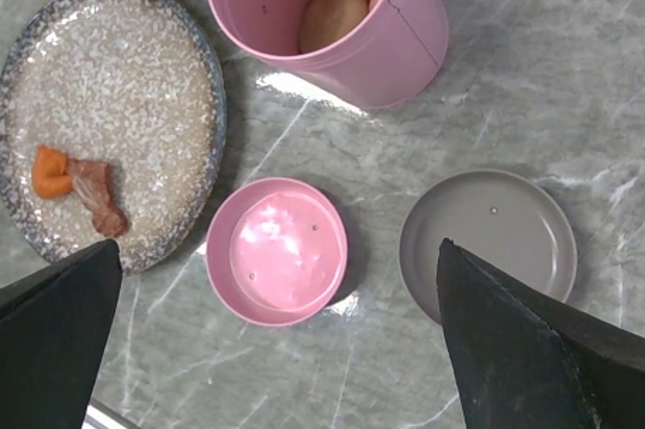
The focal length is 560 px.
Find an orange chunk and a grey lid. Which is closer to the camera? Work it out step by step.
Orange chunk: at (48, 172), depth: about 51.9 cm
Grey lid: at (487, 244), depth: about 38.1 cm
Compare the depths: 38.1 < 51.9
Closer: grey lid
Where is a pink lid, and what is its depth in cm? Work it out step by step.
Position in the image: (275, 249)
Edge pixels: (276, 177), (276, 327)
Size in the image = 327 - 177 = 150 px
True size: about 11.3 cm
Distance = focal length * true size / size in the image = 560 * 11.3 / 150 = 42.2 cm
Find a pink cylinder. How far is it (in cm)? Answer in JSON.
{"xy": [403, 7], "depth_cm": 28.4}
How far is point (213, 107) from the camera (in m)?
0.462
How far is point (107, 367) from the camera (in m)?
0.519
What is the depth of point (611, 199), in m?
0.355
